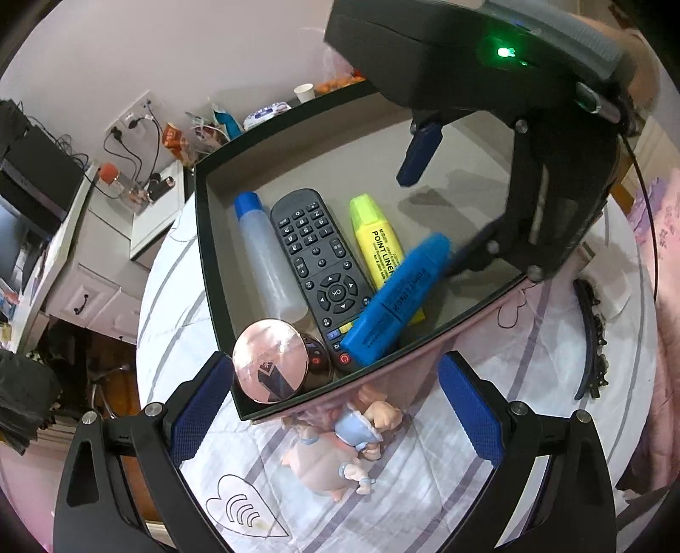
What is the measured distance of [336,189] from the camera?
0.734ft

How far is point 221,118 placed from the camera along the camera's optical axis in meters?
0.713

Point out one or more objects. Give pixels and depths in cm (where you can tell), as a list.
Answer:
- shiny rose-gold round-lidded container (272,365): 12.4 cm
- black remote control (322,267): 17.8 cm
- dark toothed hair clip (595,340)
- yellow highlighter marker (378,238): 17.6 cm
- striped white bedsheet (488,374)

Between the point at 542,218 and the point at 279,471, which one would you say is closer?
the point at 542,218

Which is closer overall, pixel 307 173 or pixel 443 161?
pixel 443 161

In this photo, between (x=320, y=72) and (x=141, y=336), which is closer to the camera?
(x=141, y=336)

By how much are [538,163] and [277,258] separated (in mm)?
170

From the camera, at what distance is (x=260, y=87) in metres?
0.794

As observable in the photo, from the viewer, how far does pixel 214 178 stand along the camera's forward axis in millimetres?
228

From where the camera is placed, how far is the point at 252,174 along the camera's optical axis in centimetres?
24.2

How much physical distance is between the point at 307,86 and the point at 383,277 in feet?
3.179

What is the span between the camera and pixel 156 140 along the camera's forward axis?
0.747 m

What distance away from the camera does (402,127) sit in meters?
0.240

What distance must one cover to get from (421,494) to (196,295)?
0.792ft

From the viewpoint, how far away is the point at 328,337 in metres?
0.162

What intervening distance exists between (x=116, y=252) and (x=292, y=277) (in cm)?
87.0

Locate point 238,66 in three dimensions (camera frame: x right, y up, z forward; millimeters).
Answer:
(-355, 790, 680)

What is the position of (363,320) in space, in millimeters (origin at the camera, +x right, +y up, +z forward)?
(15, -21, 136)
